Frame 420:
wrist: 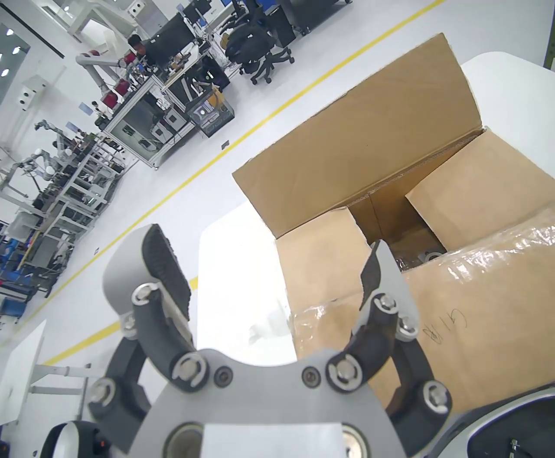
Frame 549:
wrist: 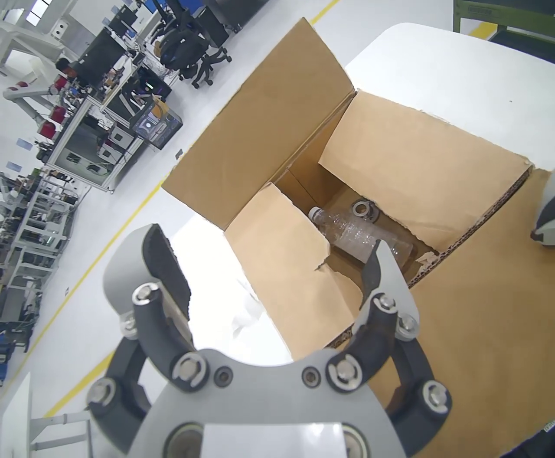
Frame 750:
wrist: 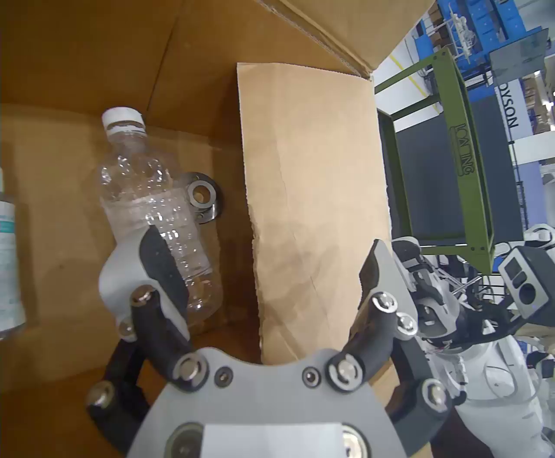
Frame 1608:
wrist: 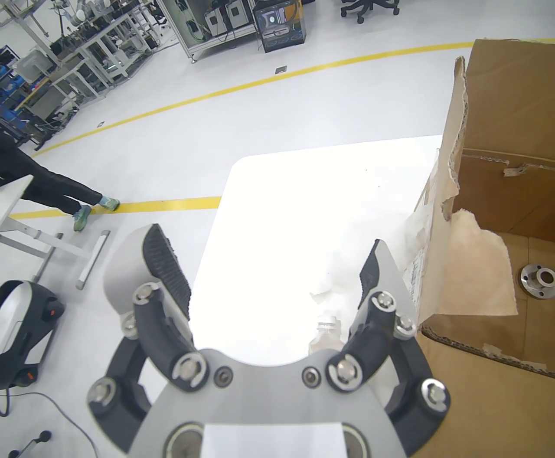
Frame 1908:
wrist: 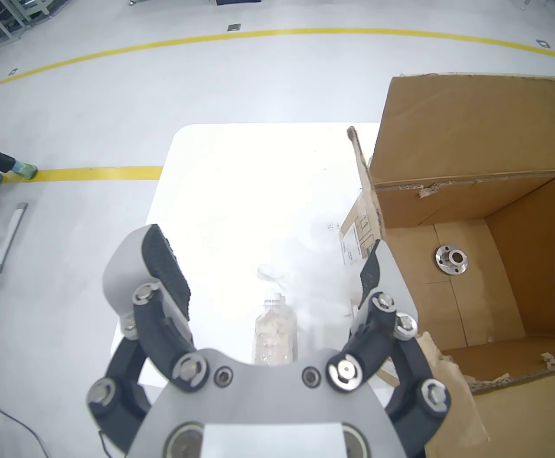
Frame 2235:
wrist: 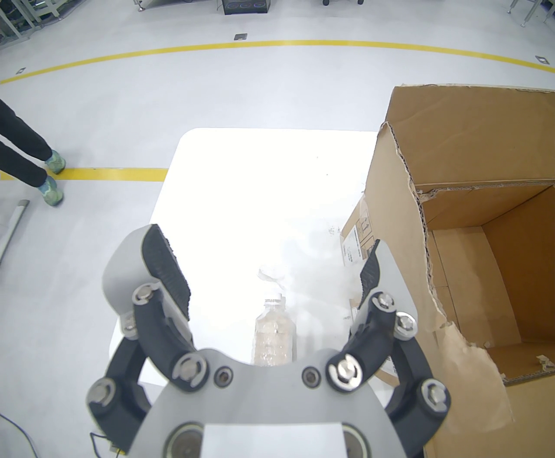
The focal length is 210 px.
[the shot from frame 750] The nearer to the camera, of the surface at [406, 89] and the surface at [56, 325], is the surface at [56, 325].
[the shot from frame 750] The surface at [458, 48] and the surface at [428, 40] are 58 cm apart.
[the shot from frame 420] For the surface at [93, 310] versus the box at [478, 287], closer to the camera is the box at [478, 287].
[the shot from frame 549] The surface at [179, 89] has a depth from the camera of 327 cm.
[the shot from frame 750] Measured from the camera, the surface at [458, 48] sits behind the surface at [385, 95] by 82 cm.
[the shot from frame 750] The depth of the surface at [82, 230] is 17 cm.
